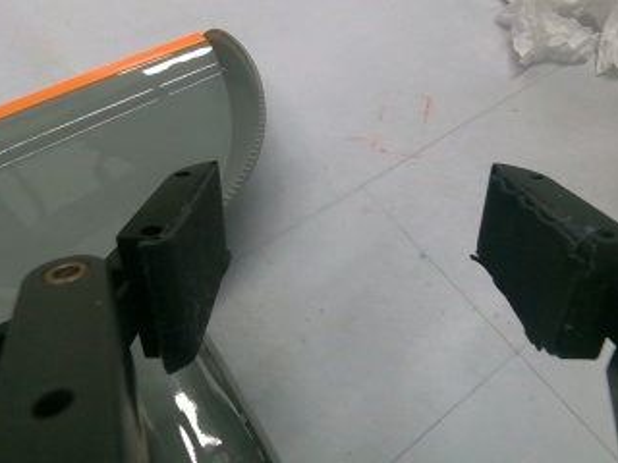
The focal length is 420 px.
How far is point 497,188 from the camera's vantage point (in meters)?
0.099

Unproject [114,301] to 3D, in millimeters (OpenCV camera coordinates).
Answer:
(-33, 12, 73)

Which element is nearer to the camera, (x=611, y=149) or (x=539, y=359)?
(x=539, y=359)

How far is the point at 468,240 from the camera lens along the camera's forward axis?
0.572ft

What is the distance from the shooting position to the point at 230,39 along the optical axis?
0.216m

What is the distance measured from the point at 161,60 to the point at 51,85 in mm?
59

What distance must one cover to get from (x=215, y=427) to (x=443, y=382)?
3.12 inches

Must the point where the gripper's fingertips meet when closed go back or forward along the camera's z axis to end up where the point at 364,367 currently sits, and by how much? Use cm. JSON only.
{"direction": "forward", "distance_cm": 4.3}

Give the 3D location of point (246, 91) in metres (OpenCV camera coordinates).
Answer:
(-0.029, -0.066, 0.200)

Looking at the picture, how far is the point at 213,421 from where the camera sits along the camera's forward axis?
14.0cm

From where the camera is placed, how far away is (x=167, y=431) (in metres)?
0.136

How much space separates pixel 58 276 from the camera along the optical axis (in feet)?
0.256

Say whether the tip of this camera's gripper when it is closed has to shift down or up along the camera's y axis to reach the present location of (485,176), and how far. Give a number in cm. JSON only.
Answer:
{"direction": "up", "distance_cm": 2.1}

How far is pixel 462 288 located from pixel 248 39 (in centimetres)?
18.4

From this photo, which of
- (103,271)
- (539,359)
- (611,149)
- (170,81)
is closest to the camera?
(103,271)

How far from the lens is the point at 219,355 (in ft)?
0.504

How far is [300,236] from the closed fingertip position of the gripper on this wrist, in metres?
0.072

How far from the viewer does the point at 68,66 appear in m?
0.235

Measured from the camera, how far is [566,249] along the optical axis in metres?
0.076

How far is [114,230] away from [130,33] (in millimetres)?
136

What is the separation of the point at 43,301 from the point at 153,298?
18mm

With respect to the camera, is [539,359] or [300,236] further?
[300,236]

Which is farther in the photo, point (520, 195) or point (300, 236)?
point (300, 236)

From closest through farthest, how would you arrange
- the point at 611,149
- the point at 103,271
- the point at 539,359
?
the point at 103,271 → the point at 539,359 → the point at 611,149

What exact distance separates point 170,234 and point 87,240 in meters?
0.121

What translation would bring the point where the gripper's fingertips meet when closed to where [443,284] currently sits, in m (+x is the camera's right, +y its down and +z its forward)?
(0.044, 0.026, 0.057)

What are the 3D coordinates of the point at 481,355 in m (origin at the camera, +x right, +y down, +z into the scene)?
(0.063, 0.046, 0.150)
